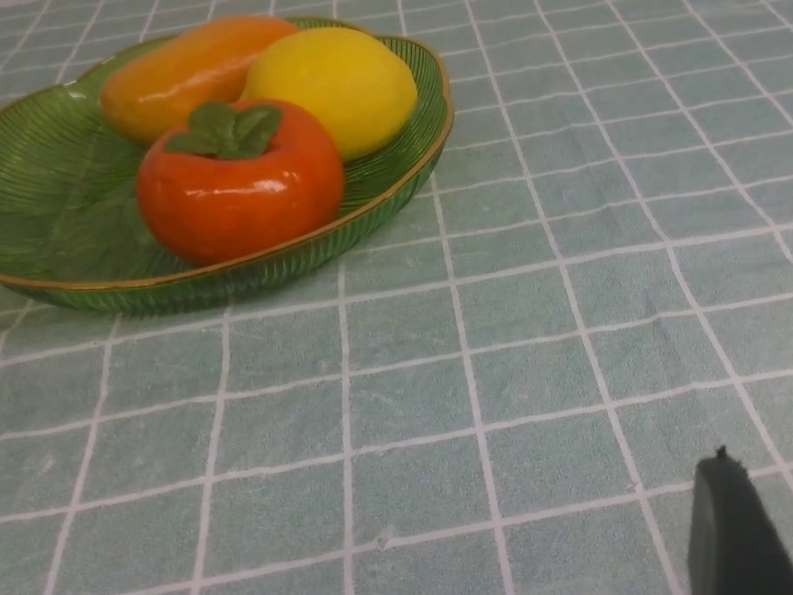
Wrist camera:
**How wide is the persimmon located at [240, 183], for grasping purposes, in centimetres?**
8.4 cm.

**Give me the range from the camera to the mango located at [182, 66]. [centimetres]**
41.4 cm.

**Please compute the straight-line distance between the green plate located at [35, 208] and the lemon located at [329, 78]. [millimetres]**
170 mm.

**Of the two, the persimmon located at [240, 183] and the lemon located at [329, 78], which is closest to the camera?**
The persimmon.

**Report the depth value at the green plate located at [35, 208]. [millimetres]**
404 mm.

